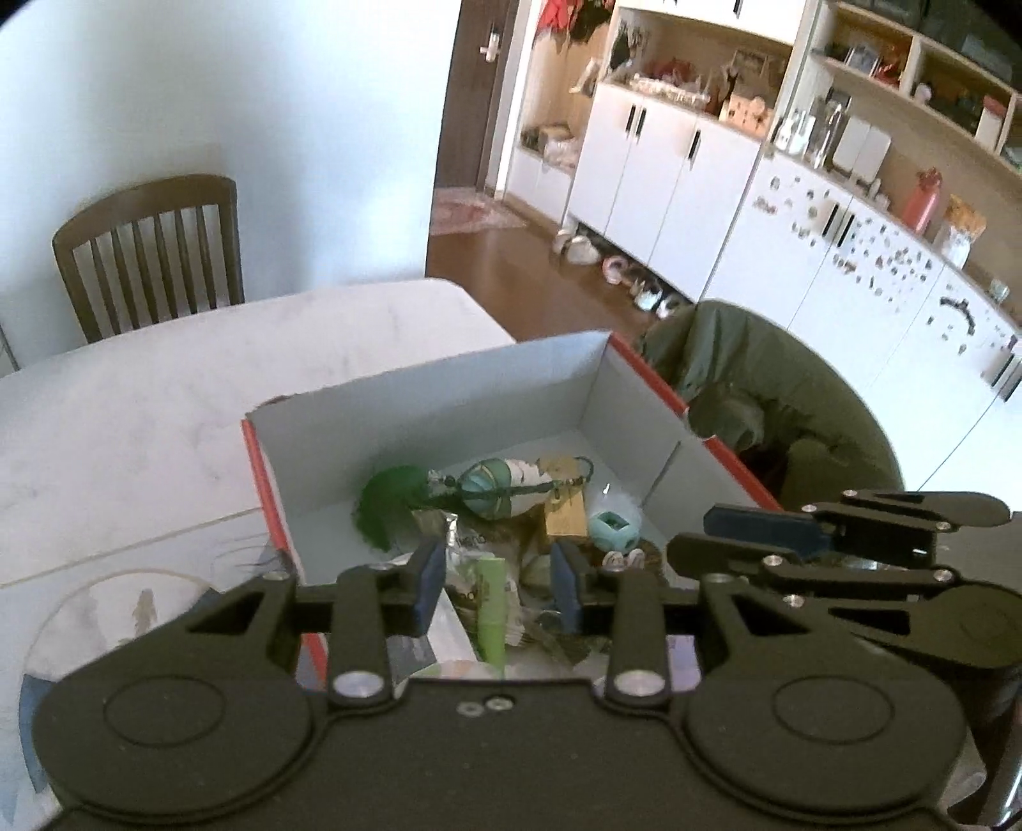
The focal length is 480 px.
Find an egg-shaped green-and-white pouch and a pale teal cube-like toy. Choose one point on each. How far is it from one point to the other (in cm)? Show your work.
Egg-shaped green-and-white pouch: pixel (495, 490), depth ~ 29.5 cm
Pale teal cube-like toy: pixel (609, 530), depth ~ 30.9 cm
Offset across the image ~ 8.1 cm
Depth offset = 30.9 - 29.5 = 1.4 cm
Distance = sqrt(offset across the image**2 + depth offset**2) = sqrt(8.1**2 + 1.4**2) = 8.2 cm
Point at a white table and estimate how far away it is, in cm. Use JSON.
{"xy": [192, 358], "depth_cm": 42.2}
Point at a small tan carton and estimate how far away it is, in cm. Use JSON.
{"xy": [566, 517], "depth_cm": 33.3}
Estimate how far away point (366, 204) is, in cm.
113.9
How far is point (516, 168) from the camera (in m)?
2.695
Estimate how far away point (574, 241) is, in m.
2.338
